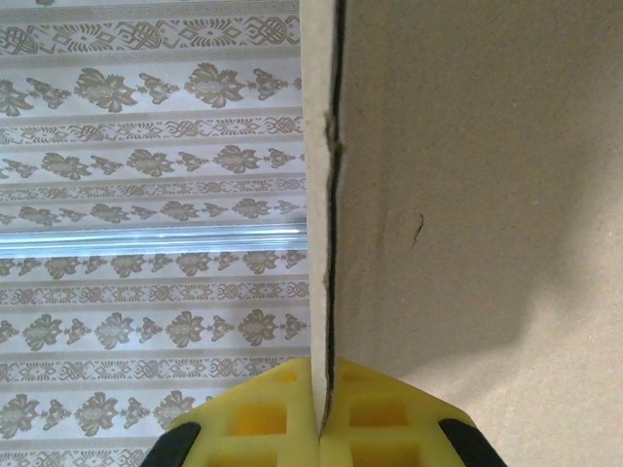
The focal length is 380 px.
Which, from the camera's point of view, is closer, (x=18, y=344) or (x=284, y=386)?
(x=284, y=386)

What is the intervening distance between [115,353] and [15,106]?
435 millimetres

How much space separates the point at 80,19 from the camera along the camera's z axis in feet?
1.258

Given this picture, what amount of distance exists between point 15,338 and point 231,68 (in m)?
0.659

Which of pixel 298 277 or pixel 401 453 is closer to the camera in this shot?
pixel 401 453

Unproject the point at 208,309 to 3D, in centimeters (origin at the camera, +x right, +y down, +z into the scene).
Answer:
(-20.1, 14.6, 72.2)

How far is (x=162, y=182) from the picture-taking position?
24.98 inches

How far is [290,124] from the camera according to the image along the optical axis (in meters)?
0.524

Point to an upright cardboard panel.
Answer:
(467, 195)

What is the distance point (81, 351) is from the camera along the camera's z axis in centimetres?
69.1

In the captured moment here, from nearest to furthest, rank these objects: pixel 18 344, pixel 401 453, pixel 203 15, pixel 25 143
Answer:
1. pixel 401 453
2. pixel 203 15
3. pixel 25 143
4. pixel 18 344

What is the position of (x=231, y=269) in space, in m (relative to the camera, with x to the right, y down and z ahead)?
(-0.166, 0.071, 0.759)

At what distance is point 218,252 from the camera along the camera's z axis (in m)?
0.776

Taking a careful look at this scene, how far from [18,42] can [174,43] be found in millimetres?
166

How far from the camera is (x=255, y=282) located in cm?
74.5

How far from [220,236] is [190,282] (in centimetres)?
10.7

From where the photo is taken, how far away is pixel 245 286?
29.22 inches

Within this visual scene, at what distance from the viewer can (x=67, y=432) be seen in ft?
2.069
